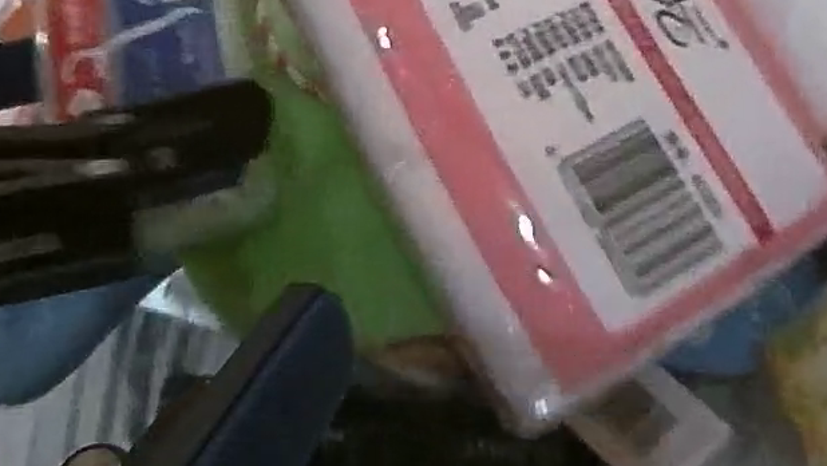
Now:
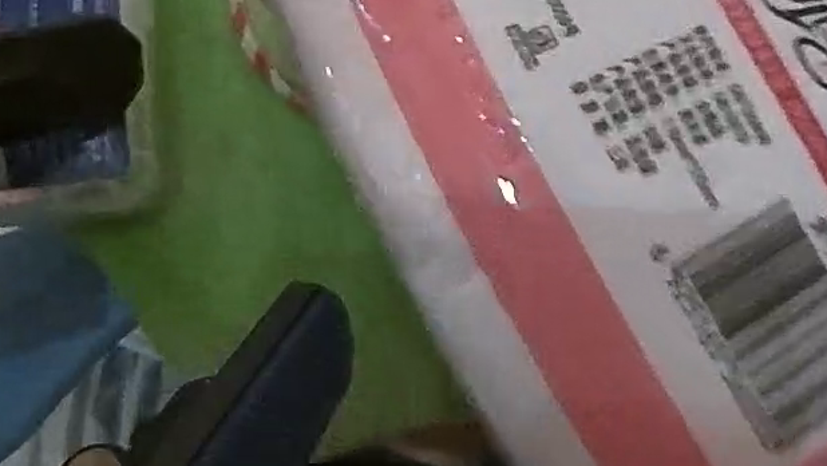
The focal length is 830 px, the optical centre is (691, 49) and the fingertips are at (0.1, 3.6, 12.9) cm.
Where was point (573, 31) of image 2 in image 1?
[495, 6]
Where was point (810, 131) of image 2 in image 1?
[665, 74]
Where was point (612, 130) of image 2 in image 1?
[520, 70]
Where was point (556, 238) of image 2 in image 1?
[480, 140]
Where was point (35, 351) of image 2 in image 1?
[91, 289]
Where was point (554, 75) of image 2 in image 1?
[481, 35]
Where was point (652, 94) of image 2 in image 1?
[548, 47]
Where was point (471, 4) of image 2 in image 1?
out of view
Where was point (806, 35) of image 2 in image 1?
[665, 9]
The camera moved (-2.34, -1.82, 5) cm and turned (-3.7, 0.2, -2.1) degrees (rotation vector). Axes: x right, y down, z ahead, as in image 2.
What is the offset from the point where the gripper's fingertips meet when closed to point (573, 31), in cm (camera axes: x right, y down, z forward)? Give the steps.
In image 1: (495, 6)
Lens distortion: small
Without the rotation = (495, 6) rotated by (3.7, -0.2, 2.1) degrees = (494, -55)
Shift in y = -55 - 31 = -86 px
Pixels from centre = -55 - 49 = -104 px
Depth = (focal length * move down - pixels from centre * move ahead) / shift = (830 * (-1.82) - (-104) * 5) / (-86) = (-1510.6 - (-520)) / (-86) = -990.6 / (-86) = 11.5 cm
Right of the camera = (x - centre x) * depth / focal length = (573 - 691) * 11.5 / 830 = -1.6 cm
Down from the camera = (y - centre y) * depth / focal length = (31 - 49) * 11.5 / 830 = -0.2 cm
Offset = (right, down, depth) - fingertips = (-1.6, -0.2, 11.5) - (0.1, 3.6, 12.9) = (-1.7, -3.8, -1.4) cm
Would the fingertips close on that exact spot? no
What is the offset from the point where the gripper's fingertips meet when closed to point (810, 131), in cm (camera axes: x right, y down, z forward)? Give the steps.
In image 1: (665, 74)
Lens distortion: small
Without the rotation = (665, 74) rotated by (3.7, -0.2, 2.1) degrees = (662, 19)
Shift in x = 662 - 810 = -148 px
Pixels from centre = 662 - 691 = -29 px
Depth = (focal length * move right - pixels from centre * move ahead) / shift = (830 * (-2.34) - (-29) * 5) / (-148) = (-1942.2 - (-145)) / (-148) = -1797.2 / (-148) = 12.1 cm
Right of the camera = (x - centre x) * depth / focal length = (810 - 691) * 12.1 / 830 = 1.7 cm
Down from the camera = (y - centre y) * depth / focal length = (131 - 49) * 12.1 / 830 = 1.2 cm
Offset = (right, down, depth) - fingertips = (1.7, 1.2, 12.1) - (0.1, 3.6, 12.9) = (1.6, -2.4, -0.8) cm
Would the fingertips close on that exact spot? no
